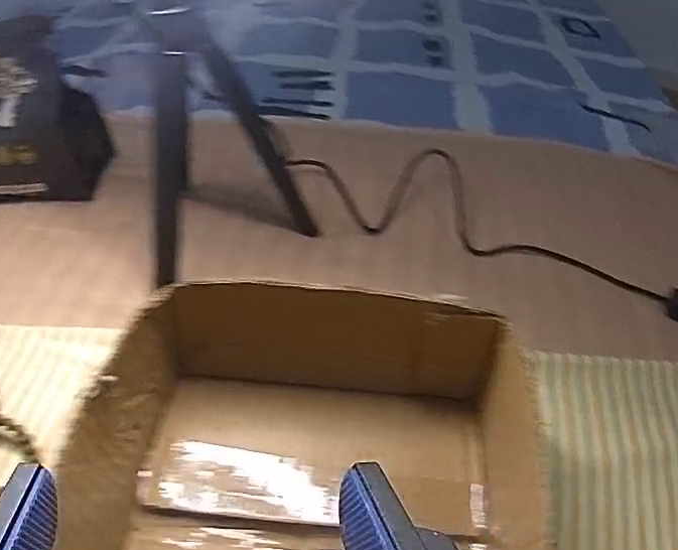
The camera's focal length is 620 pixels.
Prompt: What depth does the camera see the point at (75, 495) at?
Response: around 206 millimeters

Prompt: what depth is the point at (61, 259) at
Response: around 387 millimeters

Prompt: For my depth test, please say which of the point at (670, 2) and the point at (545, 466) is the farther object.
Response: the point at (670, 2)

